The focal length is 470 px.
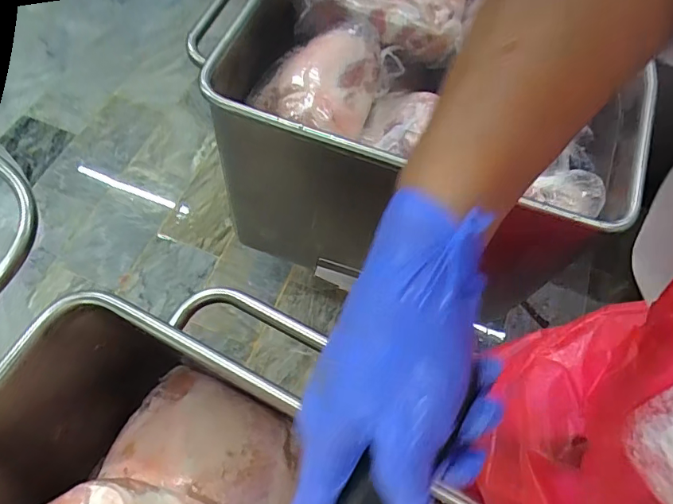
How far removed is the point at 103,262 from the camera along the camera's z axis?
1269 mm

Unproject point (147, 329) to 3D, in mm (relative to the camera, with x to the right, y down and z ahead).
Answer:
(-206, 84, 508)

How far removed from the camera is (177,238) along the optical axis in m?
1.32

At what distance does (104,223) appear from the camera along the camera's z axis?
1.30m

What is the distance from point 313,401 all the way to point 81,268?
4.158 feet

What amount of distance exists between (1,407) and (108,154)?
99.3 centimetres

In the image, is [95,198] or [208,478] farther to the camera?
[95,198]

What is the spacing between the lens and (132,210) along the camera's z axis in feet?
4.32

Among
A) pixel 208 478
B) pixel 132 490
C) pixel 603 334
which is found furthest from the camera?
pixel 208 478

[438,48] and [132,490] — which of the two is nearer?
[132,490]

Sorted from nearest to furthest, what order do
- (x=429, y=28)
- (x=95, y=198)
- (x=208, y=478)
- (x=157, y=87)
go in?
1. (x=208, y=478)
2. (x=429, y=28)
3. (x=95, y=198)
4. (x=157, y=87)

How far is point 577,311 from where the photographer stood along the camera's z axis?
134.2cm

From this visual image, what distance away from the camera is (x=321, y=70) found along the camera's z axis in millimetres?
769

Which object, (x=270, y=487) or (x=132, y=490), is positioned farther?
(x=270, y=487)

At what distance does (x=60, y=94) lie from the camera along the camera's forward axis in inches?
54.72

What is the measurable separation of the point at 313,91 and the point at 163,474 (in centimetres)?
59.6

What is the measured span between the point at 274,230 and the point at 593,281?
954 millimetres

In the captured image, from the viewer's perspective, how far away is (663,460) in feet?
0.58

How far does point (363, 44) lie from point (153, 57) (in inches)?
36.50

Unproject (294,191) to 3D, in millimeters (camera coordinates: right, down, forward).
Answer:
(-71, -103, 791)

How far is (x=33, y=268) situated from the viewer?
1248 mm

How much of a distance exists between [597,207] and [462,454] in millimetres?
664

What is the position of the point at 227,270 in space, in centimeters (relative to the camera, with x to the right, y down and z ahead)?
(-29.8, 5.1, 128.0)
